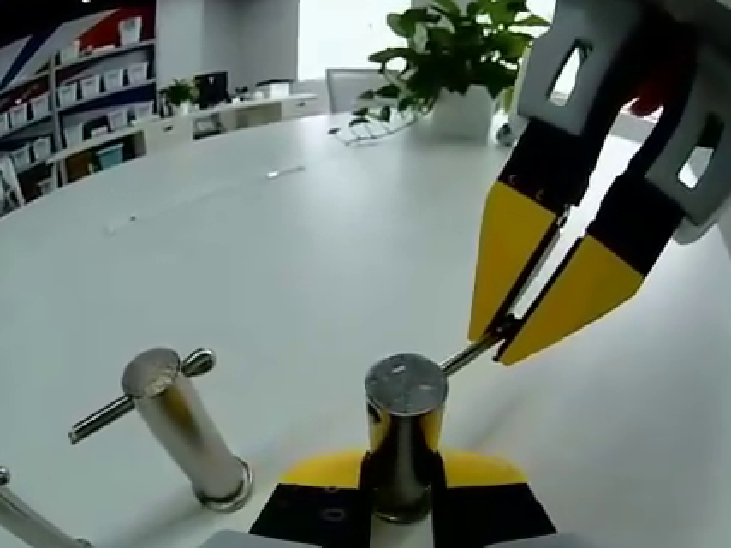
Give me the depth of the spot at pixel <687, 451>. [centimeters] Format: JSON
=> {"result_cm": 10.5}
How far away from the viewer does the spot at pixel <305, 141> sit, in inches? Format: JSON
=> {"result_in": 28.4}
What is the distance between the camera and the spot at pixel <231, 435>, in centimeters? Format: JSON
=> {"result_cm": 13.8}
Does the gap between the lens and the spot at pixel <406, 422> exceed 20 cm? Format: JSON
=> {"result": false}
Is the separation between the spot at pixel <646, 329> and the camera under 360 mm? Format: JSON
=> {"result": true}
